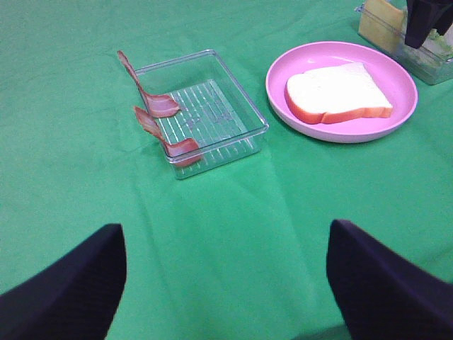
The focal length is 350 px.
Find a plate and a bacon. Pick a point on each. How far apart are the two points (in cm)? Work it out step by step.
Plate: pixel (302, 58), depth ≈ 57.1 cm
Bacon: pixel (163, 106), depth ≈ 52.9 cm
Gap across the image ≈ 23.5 cm
Depth gap = 57.1 − 52.9 = 4.2 cm
Total distance = √(gap across the image² + depth gap²) = √(23.5² + 4.2²) = 23.9 cm
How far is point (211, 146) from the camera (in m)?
0.415
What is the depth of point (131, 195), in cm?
43.1
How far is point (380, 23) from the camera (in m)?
0.586
